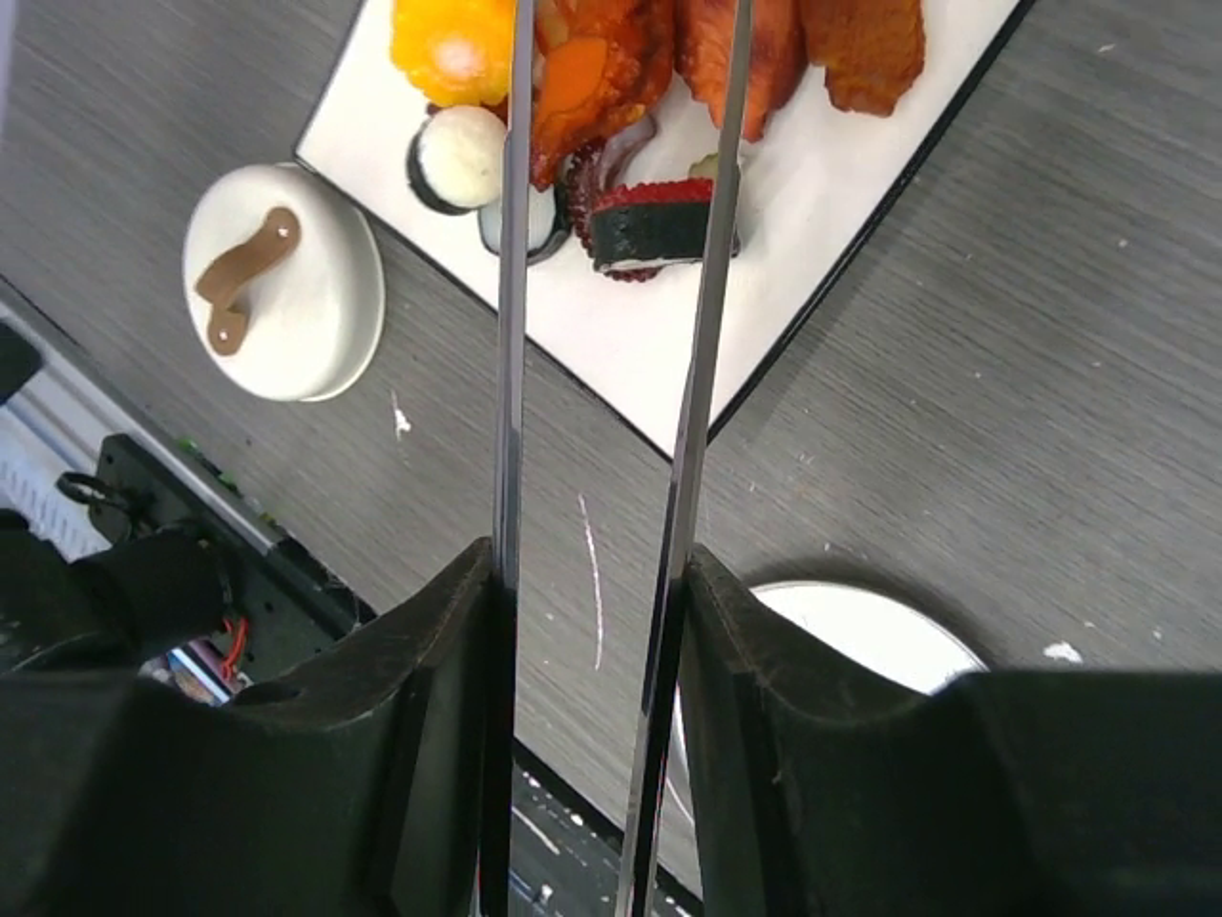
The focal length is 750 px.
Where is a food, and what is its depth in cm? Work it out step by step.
Position in the image: (867, 42)
Edges: (808, 58), (923, 58)
Span in the image = 923 − 808 = 115 px
Physical span ≈ 3.2 cm
Depth = focal length × physical span ÷ span in the image = 750 × 3.2 ÷ 115 = 20.9 cm
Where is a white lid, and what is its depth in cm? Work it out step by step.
Position in the image: (316, 306)
Edges: (283, 165), (283, 400)
Span in the image = 400 − 165 = 235 px
Physical span ≈ 10.3 cm
Depth = focal length × physical span ÷ span in the image = 750 × 10.3 ÷ 235 = 32.9 cm
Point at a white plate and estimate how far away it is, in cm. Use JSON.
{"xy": [825, 167], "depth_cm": 23.5}
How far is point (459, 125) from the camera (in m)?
0.238
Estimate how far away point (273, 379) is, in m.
0.347
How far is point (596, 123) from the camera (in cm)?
23.3
